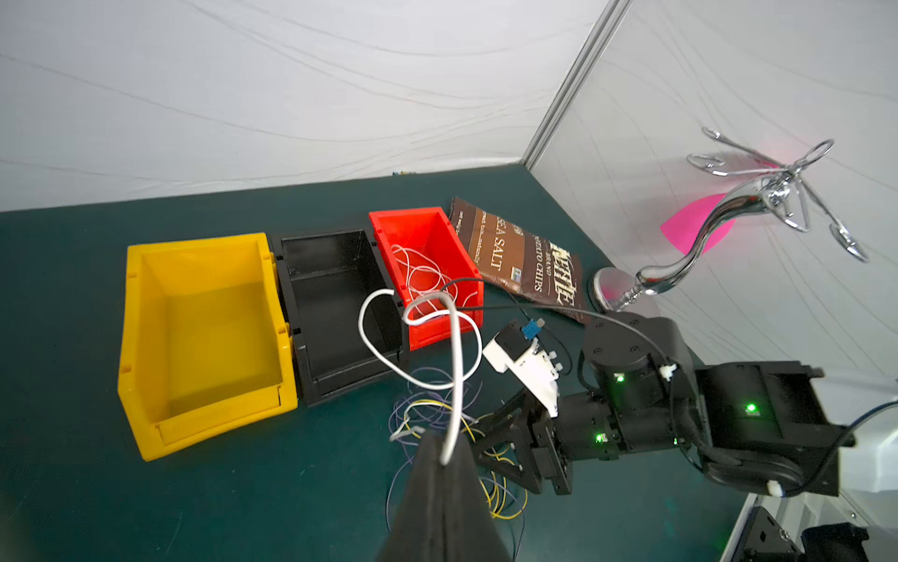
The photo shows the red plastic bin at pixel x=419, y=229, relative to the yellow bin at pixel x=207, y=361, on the right.
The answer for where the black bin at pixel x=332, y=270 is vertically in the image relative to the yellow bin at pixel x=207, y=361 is up.
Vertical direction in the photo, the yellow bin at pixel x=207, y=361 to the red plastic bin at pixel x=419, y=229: up.
